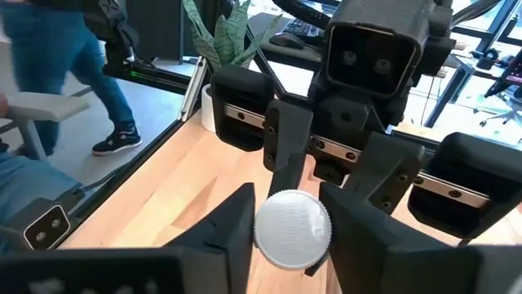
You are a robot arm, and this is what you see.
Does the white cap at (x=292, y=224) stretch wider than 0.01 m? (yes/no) yes
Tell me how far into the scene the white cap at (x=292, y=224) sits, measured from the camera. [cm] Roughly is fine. 9 cm
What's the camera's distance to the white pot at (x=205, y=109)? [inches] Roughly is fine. 21 in
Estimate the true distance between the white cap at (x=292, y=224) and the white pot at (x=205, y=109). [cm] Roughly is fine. 48 cm
